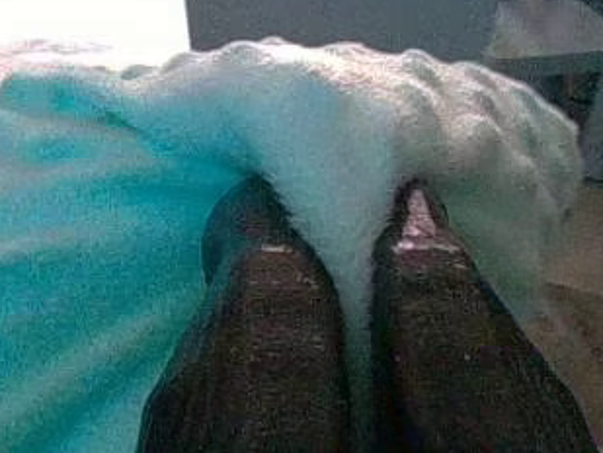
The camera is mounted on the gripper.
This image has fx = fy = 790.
Operator: depth of the point at x=108, y=377
Answer in millimeters.
Robot: 96 millimetres.
Operator: how about the point at x=367, y=319, is it farther than 48 millimetres from the camera
(yes/no)
Robot: Yes.
Operator: I want to know how far the point at x=281, y=151 is from the point at x=96, y=319. Answer in millimeters.
Robot: 32 millimetres.
